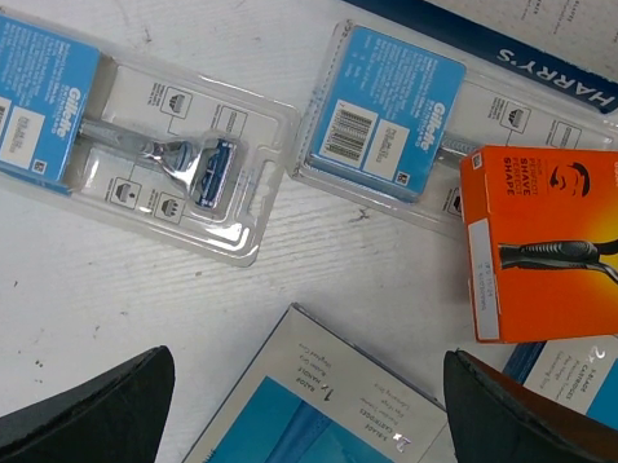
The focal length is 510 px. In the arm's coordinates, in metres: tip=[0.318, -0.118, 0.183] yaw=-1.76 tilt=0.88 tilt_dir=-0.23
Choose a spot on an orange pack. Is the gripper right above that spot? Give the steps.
Orange pack: at (592, 242)
Where the gripper would land: (310, 327)
Error right in the picture ≈ 0.151 m
Error up in the picture ≈ 0.047 m
Picture right, in the arm's axes = (cos(yaw), sin(yaw)) = (cos(-1.76), sin(-1.76)) = (-0.188, -0.982)
Picture up, in the arm's axes = (-sin(yaw), cos(yaw)) = (0.982, -0.188)
Move = error right × picture right + error up × picture up = 0.151 × (-0.188, -0.982) + 0.047 × (0.982, -0.188) = (0.018, -0.157) m
Target = tip + move = (0.318, -0.118) + (0.018, -0.157) = (0.336, -0.275) m
Length of the move = √(0.018² + (-0.157)²) = 0.158 m
Lined up (within 0.02 m)? 0.158 ≥ 0.02, so no
